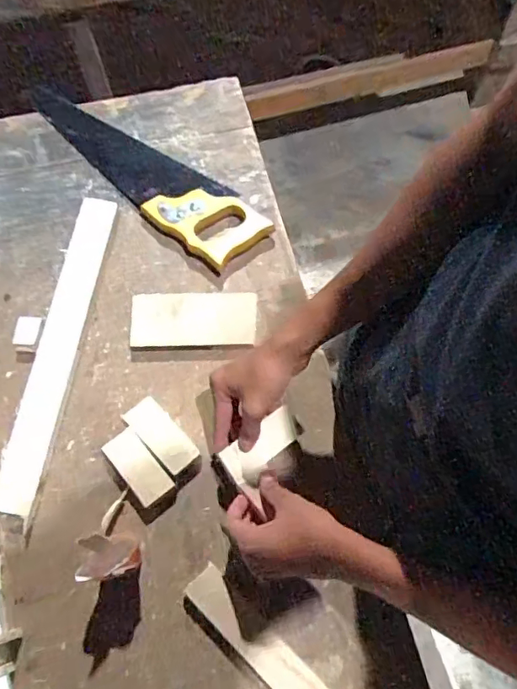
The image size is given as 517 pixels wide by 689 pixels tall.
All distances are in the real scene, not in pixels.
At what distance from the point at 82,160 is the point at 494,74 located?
1.43m

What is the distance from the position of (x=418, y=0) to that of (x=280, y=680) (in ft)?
5.10

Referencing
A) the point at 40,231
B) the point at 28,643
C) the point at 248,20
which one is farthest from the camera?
the point at 248,20

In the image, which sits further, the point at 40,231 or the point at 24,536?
the point at 40,231

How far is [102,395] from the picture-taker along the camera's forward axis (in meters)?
0.66

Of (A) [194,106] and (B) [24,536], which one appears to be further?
(A) [194,106]

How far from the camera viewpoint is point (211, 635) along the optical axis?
55.5 centimetres

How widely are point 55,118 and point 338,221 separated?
1000 mm

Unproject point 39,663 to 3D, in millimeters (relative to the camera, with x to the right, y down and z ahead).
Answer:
(-230, 343, 550)

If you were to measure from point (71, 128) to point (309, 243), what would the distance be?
0.94 m

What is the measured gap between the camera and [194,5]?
1.26 m

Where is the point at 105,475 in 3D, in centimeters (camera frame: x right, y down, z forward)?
(-17.4, 15.7, 61.8)

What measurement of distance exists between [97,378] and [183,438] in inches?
5.30

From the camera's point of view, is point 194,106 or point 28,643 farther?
point 194,106

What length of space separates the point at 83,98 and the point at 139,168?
0.86 m

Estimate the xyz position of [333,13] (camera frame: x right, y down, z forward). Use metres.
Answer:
(0.191, -0.785, 1.408)

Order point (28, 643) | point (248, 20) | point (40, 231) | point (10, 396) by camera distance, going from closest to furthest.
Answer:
point (28, 643)
point (10, 396)
point (40, 231)
point (248, 20)

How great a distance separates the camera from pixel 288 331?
0.53 metres

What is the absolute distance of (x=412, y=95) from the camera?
1872 mm

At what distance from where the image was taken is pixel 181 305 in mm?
679

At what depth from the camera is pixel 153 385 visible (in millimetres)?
659

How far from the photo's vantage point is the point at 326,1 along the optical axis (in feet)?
4.47

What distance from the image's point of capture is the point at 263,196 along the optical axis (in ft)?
2.44
